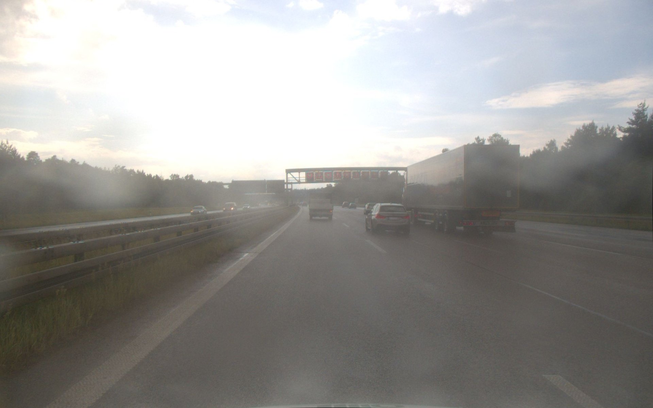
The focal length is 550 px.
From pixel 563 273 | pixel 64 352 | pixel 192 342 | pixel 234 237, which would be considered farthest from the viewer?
pixel 234 237

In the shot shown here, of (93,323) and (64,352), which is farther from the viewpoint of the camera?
(93,323)

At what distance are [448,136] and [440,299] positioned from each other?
625 inches

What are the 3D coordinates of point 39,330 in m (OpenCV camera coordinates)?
(-3.07, 1.30, 5.75)

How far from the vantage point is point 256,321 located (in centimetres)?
705

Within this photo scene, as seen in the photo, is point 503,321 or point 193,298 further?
point 193,298

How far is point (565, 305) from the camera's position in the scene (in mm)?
8309

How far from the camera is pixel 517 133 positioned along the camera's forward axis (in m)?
23.7

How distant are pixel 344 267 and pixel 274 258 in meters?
2.74

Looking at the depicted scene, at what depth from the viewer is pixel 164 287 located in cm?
956

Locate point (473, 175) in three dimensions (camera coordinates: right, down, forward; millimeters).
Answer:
(6129, -1038, 23681)

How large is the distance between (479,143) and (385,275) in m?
13.4

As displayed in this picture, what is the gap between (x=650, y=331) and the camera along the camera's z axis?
264 inches

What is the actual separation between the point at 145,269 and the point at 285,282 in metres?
2.67

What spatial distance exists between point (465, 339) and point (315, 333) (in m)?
1.74

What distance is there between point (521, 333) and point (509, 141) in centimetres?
1836

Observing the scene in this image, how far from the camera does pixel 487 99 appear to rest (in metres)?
23.3

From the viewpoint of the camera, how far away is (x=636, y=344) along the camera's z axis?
241 inches

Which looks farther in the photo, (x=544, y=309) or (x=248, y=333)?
(x=544, y=309)

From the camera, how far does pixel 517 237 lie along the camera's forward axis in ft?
78.3

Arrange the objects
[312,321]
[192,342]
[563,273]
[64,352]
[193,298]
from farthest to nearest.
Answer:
[563,273]
[193,298]
[312,321]
[192,342]
[64,352]

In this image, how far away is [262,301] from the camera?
853cm

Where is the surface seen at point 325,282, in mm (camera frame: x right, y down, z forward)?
(-115, 1554, 11020)
